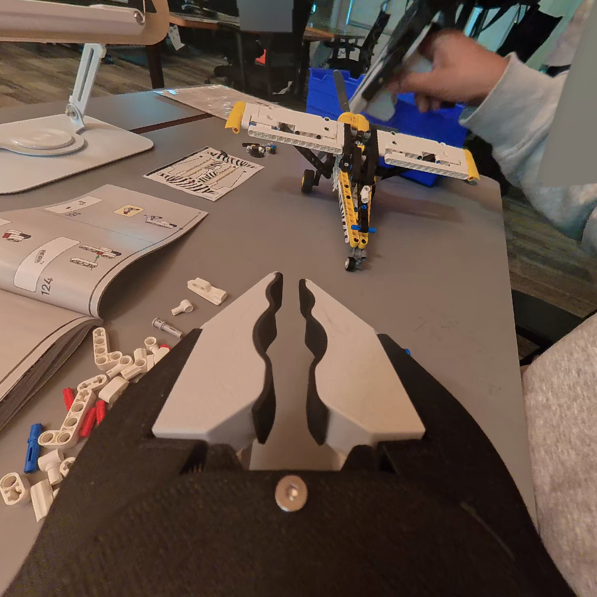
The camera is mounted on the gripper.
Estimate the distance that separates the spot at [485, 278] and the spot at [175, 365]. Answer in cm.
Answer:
36.8 cm
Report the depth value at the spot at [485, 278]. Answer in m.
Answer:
0.335 m
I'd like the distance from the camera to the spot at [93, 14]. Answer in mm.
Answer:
272 mm
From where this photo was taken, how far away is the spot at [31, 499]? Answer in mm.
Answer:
128 mm
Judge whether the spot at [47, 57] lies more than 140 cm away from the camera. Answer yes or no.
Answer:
yes
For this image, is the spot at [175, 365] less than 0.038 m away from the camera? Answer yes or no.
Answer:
no
